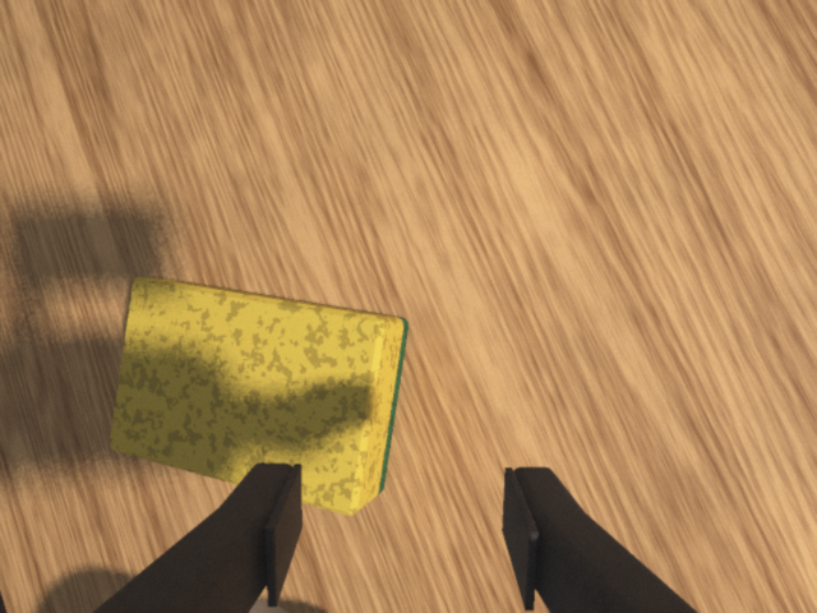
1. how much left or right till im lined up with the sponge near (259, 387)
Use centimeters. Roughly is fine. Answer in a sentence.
The lateral move that lines the hand up with the sponge near (259, 387) is 6 cm left.
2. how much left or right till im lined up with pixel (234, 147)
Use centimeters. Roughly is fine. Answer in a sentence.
The lateral move that lines the hand up with pixel (234, 147) is 8 cm left.
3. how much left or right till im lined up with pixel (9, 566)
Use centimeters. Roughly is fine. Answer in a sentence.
The lateral move that lines the hand up with pixel (9, 566) is 20 cm left.
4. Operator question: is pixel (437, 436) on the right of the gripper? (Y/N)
Y.
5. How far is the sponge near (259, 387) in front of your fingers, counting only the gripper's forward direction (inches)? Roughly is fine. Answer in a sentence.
Projected onto the approach axis, the distance from the fingertips to the sponge near (259, 387) comes to 4 in.
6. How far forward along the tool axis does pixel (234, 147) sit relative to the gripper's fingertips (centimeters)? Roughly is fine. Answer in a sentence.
The along-axis distance from the fingertips to pixel (234, 147) works out to 16 cm.
